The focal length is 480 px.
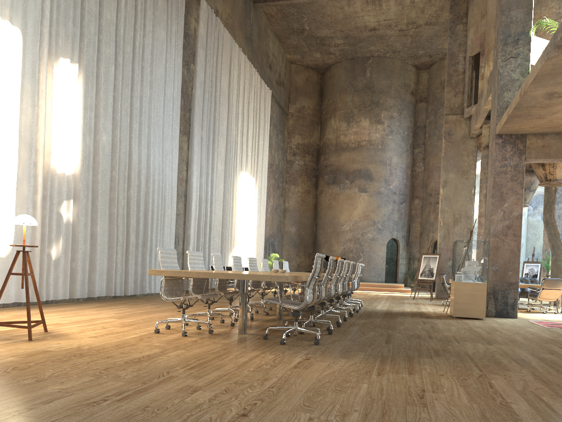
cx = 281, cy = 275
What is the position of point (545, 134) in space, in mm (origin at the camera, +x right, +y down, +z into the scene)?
(5450, -2913, 9948)

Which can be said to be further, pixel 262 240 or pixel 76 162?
pixel 262 240

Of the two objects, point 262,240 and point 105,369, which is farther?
point 262,240

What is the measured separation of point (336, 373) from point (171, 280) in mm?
2741

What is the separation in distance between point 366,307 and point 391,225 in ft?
45.6

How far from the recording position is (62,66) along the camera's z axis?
28.4ft

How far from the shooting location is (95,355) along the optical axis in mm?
4224

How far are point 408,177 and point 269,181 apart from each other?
24.7ft

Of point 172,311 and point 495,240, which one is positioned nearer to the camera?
point 172,311

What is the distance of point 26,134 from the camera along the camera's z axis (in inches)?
310

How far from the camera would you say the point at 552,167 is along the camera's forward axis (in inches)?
543

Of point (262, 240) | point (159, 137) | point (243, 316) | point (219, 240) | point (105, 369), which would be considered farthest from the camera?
point (262, 240)

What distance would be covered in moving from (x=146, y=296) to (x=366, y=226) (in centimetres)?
1467

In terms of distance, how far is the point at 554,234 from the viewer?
1613cm

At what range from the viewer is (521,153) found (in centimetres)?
1006

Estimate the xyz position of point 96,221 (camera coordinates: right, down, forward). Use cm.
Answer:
(-372, -110, 971)

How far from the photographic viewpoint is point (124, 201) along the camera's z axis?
35.1 ft

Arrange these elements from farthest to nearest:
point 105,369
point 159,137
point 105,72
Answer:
point 159,137 > point 105,72 > point 105,369

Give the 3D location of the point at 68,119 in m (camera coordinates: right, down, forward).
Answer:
(-3.90, -2.88, 8.88)

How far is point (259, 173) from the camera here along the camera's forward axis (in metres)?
20.2

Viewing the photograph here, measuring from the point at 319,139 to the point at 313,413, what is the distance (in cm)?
2517

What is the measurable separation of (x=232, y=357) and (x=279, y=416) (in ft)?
5.79

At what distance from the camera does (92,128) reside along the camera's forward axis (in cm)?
947
